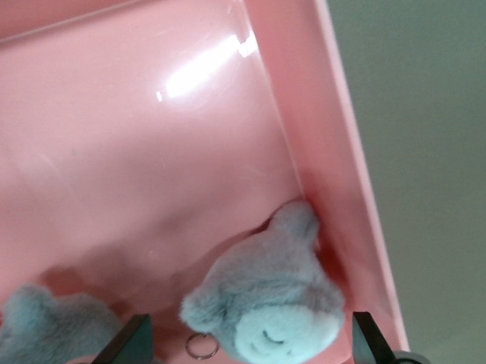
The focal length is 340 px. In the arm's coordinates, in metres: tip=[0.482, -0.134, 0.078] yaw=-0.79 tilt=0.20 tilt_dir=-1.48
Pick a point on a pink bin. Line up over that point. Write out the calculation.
Pink bin: pixel (344, 157)
Spot straight below the gripper: (248, 297)
Gap right in the picture ≈ 0.050 m
Gap up in the picture ≈ 0.074 m
Picture right, in the arm's axes = (cos(yaw), sin(yaw)) = (cos(-0.79), sin(-0.79)) = (0.704, -0.710)
Picture up, in the arm's axes = (-sin(yaw), cos(yaw)) = (0.710, 0.704)
Move = gap right * picture right + gap up * picture up = 0.050 * (0.704, -0.710) + 0.074 * (0.710, 0.704) = (0.088, 0.017) m
Target = tip + move = (0.482, -0.134) + (0.088, 0.017) = (0.570, -0.117) m
Length of the move = sqrt(0.088^2 + 0.017^2) = 0.090 m
Lined up already (within 0.02 m)? 0.090 >= 0.02, so no
